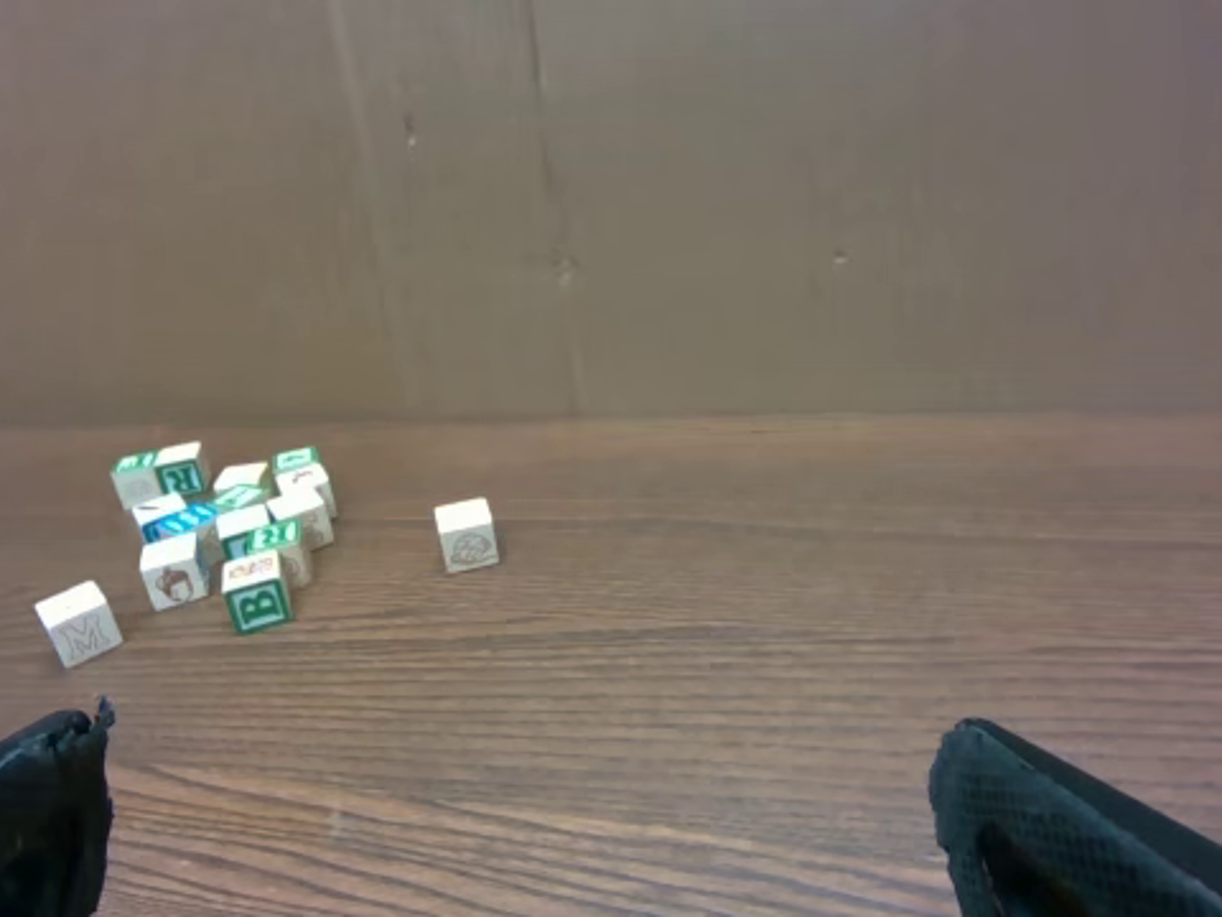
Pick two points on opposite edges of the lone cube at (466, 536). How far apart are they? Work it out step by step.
Actual span ≈ 3.8 cm
Edges: (460, 503), (473, 568)
Span in the image = √((473 − 460)² + (568 − 503)²) = 66 px
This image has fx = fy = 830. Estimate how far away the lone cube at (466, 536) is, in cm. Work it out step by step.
Depth = focal length × actual span / span in the image = 830 × 3.8 / 66 = 47.8 cm
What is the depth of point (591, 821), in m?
0.307
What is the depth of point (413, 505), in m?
0.553
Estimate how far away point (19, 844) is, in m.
0.079
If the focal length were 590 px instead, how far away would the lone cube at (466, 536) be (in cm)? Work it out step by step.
Depth = focal length × actual span / span in the image = 590 × 3.8 / 66 = 34.0 cm
